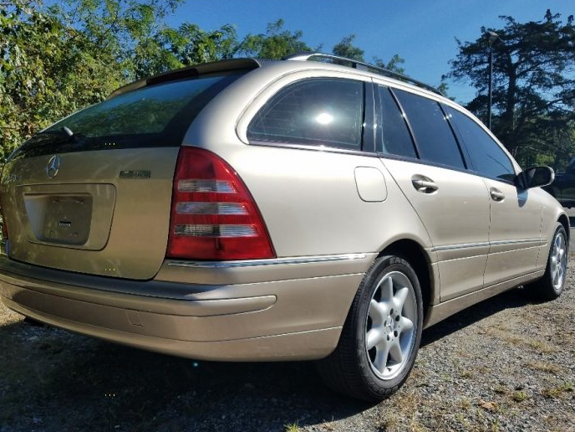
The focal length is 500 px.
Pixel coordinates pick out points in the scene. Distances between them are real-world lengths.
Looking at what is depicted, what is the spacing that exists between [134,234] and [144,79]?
1.35 metres

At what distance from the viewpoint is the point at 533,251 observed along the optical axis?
13.7 ft

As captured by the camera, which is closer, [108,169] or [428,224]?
[108,169]

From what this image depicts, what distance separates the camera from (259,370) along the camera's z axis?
2.85 m

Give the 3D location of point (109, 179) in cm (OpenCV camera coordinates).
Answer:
(-74, -15, 205)

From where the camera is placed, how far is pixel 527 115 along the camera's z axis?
3611cm

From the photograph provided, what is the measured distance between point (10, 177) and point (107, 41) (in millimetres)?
9569

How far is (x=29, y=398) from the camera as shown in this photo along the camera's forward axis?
2476 millimetres

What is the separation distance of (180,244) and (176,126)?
501 mm

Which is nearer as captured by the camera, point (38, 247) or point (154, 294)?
point (154, 294)

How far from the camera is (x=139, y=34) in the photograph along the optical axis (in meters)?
11.9

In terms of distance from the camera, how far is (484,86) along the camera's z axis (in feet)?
123

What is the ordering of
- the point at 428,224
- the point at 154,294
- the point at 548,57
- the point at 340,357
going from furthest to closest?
the point at 548,57 → the point at 428,224 → the point at 340,357 → the point at 154,294

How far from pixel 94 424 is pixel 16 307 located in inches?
28.3

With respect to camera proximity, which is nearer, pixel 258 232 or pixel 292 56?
pixel 258 232

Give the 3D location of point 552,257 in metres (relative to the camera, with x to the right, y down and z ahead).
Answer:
(2.42, 0.38, 4.62)

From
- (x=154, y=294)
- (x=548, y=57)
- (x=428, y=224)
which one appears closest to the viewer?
(x=154, y=294)

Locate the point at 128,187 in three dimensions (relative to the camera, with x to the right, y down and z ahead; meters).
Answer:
(-0.64, -0.12, 1.99)

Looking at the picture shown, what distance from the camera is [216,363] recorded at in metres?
2.93

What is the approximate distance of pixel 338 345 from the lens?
2.24 metres

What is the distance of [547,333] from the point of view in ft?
11.9

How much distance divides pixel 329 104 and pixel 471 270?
60.3 inches

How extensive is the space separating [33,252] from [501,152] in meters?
3.60
